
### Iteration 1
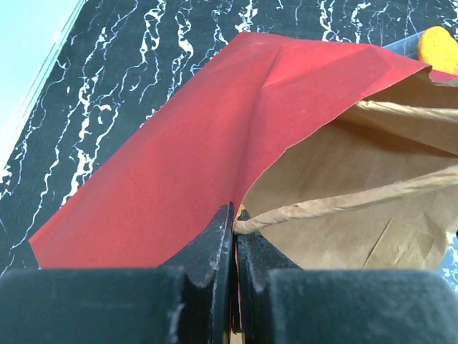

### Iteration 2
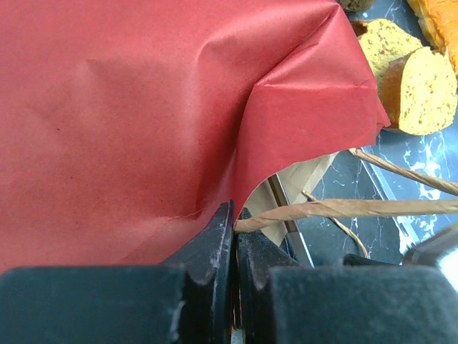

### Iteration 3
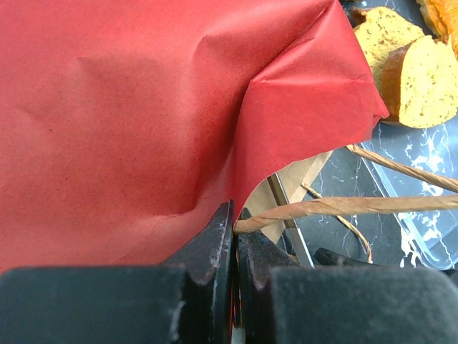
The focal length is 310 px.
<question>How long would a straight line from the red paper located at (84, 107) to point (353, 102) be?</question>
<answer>roughly 135mm</answer>
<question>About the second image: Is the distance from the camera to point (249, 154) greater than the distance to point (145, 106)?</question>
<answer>no</answer>
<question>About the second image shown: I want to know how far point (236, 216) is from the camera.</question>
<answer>roughly 121mm</answer>
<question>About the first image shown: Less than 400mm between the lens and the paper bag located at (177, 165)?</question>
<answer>yes</answer>
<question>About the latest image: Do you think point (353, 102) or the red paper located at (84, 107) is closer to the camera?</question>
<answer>point (353, 102)</answer>
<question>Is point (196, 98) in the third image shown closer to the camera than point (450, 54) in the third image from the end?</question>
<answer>yes</answer>
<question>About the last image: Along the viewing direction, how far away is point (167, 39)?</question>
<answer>roughly 157mm</answer>
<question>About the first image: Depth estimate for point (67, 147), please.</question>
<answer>roughly 415mm</answer>
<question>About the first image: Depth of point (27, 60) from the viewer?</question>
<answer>roughly 446mm</answer>
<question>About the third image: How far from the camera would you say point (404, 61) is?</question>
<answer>roughly 278mm</answer>
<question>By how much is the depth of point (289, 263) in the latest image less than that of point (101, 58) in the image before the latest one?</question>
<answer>81mm</answer>
